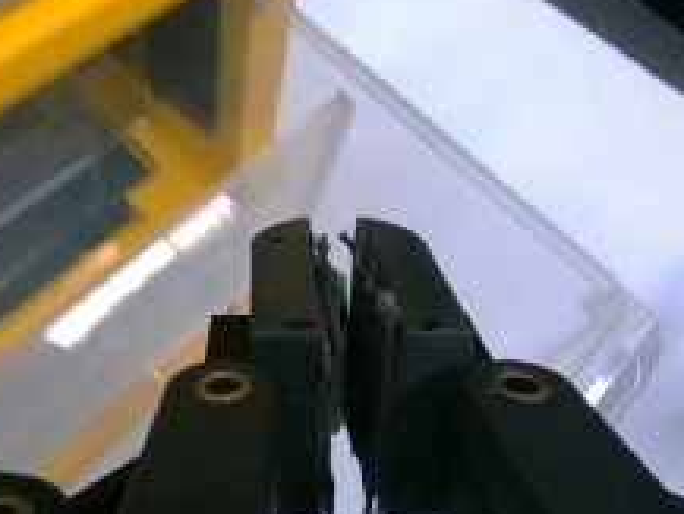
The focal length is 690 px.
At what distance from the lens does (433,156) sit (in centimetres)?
14.1

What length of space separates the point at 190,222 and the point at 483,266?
0.220 ft

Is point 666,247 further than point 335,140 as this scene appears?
Yes

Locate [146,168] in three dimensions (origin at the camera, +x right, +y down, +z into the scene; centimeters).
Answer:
(-6.2, -2.8, 21.2)

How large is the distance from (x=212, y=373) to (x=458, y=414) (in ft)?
0.089

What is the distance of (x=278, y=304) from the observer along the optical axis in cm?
8.7

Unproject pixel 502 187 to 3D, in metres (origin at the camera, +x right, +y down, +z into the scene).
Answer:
(0.030, -0.013, 0.135)

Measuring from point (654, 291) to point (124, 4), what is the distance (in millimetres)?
327

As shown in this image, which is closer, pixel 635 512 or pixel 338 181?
pixel 635 512

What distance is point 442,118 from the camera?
1.328 feet

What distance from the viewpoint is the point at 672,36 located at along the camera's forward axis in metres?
1.350

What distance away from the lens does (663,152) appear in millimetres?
420

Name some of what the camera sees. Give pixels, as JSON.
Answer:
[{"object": "pulled-out clear drawer", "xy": [480, 269]}]

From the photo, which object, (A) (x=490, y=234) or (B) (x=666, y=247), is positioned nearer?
(A) (x=490, y=234)

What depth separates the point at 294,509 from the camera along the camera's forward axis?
0.275 ft

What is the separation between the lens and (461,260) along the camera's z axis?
0.156m

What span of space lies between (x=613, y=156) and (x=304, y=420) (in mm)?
374

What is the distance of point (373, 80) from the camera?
14.0 centimetres
